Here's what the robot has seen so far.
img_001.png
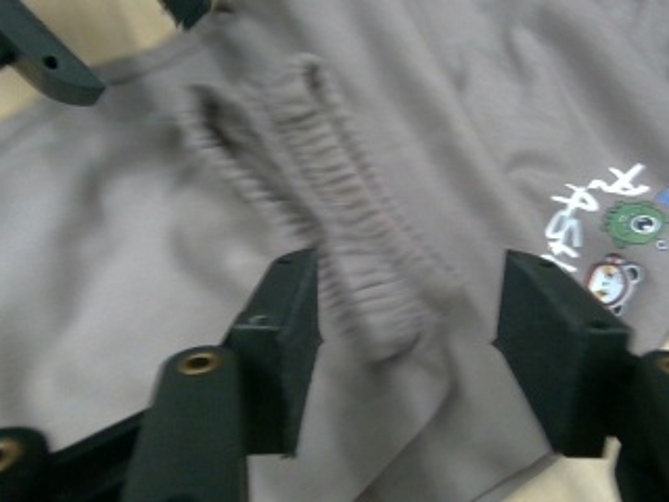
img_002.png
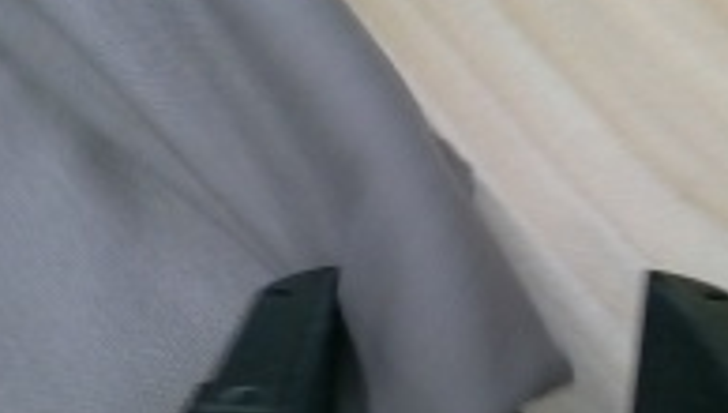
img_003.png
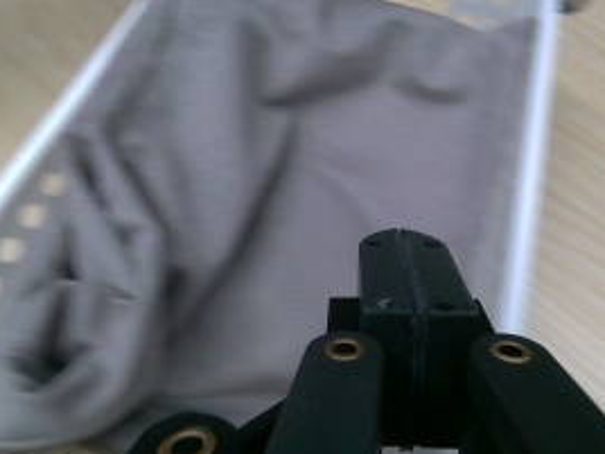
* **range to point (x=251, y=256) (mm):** 221
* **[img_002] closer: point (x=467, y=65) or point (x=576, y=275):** point (x=576, y=275)
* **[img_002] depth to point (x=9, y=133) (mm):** 167
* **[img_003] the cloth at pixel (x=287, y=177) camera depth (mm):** 239
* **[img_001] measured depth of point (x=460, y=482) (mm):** 111
